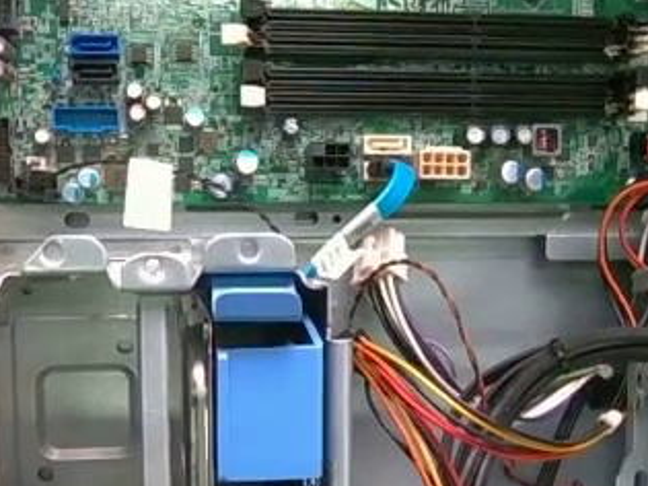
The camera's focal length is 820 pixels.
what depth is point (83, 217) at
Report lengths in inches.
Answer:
I'd estimate 11.3 in.
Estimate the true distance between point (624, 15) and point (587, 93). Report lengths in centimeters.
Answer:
About 3.0 cm apart.
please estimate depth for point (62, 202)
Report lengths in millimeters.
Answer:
About 285 mm.
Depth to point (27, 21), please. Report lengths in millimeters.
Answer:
About 282 mm from the camera.
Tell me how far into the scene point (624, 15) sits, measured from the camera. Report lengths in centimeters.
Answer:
The camera is 31.3 cm from point (624, 15).
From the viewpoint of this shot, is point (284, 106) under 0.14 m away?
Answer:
nope
